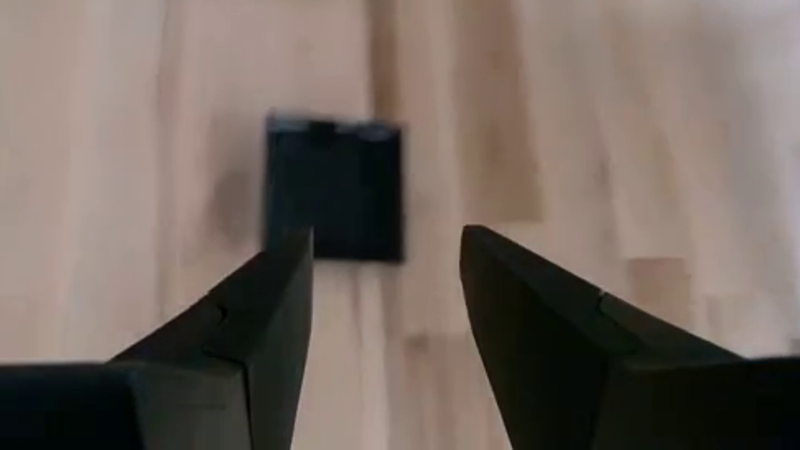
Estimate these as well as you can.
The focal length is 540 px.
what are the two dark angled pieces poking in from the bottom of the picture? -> the gripper's fingers
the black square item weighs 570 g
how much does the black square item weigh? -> 570 g
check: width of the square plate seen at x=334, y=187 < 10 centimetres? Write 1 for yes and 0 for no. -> 1
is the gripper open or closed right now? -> the gripper is open.
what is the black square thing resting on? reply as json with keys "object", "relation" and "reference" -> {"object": "black square thing", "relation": "on", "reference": "wooden surface"}
